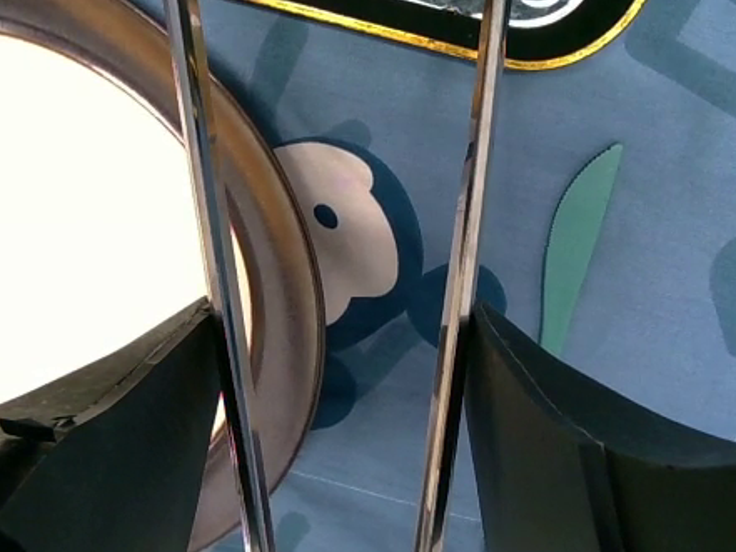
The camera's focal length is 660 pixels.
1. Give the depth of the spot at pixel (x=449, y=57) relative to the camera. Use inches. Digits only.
7.4
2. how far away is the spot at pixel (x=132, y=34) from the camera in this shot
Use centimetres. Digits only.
17.0
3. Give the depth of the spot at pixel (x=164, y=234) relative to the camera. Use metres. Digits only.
0.209
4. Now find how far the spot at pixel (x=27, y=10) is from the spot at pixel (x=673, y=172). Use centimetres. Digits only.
19.1
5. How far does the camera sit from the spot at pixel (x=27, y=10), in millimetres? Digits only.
173
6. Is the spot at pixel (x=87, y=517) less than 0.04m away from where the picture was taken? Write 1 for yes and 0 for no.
0
